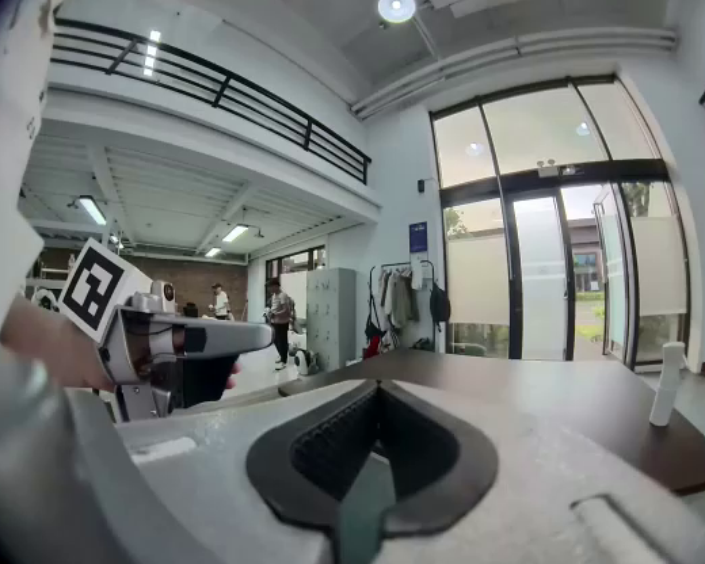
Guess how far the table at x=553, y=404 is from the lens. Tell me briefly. 0.36 m.
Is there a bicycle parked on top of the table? No, there is no bicycle on the table.
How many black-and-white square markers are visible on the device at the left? There is one black-and-white square marker.
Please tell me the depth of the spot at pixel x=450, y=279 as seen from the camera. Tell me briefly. Depth: 2.79 m.
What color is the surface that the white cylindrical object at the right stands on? Dark brown
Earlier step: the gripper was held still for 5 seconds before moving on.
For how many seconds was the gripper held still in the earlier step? The gripper was held still for 5 seconds.
